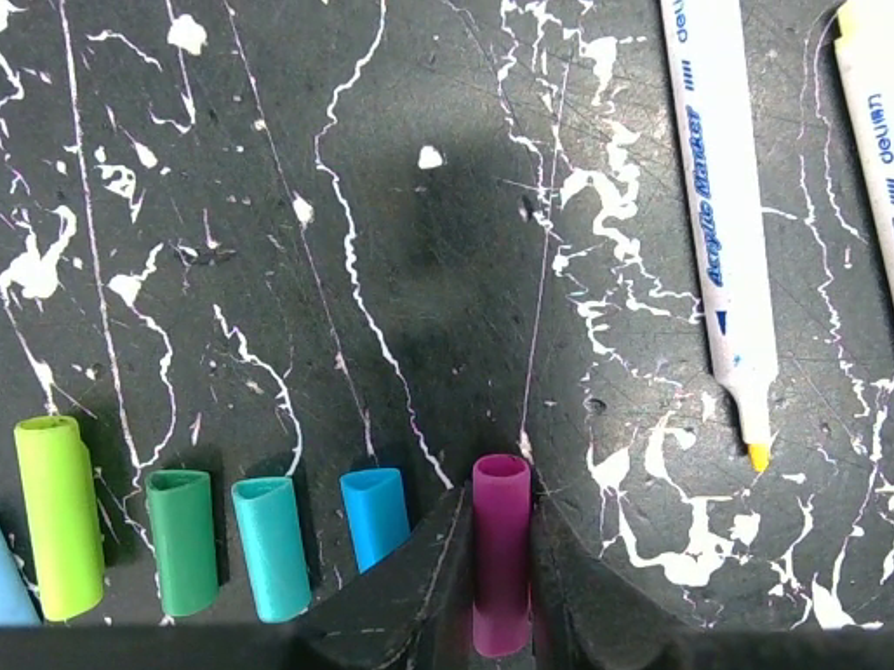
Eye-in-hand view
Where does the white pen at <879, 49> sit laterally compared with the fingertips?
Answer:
2.6 inches to the right.
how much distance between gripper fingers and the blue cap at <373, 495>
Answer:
1.1 inches.
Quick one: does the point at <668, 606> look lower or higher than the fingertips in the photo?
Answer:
Lower.
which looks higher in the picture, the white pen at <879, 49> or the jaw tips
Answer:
The white pen at <879, 49>.
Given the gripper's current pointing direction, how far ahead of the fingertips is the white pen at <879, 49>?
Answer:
1.7 inches.
